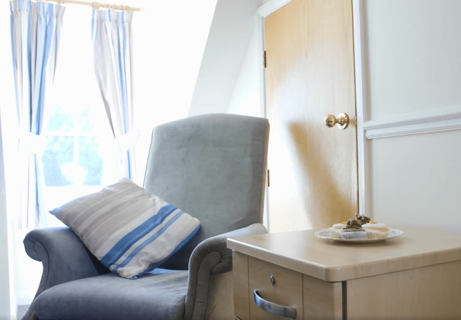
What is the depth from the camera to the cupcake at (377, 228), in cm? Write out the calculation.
Edge pixels: (362, 227), (388, 227)
Real size parallel to the image plane ≈ 6.0 cm
Apparent size = 388 - 362 = 26 px
Focal length ≈ 410 px
Distance = focal length * real size / apparent size = 410 * 6.0 / 26 = 94.6 cm
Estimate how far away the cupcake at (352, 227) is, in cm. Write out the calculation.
Edge pixels: (339, 231), (366, 231)
Real size parallel to the image plane ≈ 6.3 cm
Apparent size = 366 - 339 = 27 px
Distance = focal length * real size / apparent size = 410 * 6.3 / 27 = 95.7 cm
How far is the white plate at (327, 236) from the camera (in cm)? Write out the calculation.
Edge pixels: (314, 233), (401, 234)
Real size parallel to the image plane ≈ 20.4 cm
Apparent size = sqrt((401 - 314)^2 + (234 - 233)^2) = 87 px
Distance = focal length * real size / apparent size = 410 * 20.4 / 87 = 96.1 cm
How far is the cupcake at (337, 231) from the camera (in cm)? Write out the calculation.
Edge pixels: (330, 236), (345, 222)
Real size parallel to the image plane ≈ 5.0 cm
Apparent size = sqrt((345 - 330)^2 + (236 - 222)^2) = 21 px
Distance = focal length * real size / apparent size = 410 * 5.0 / 21 = 97.6 cm
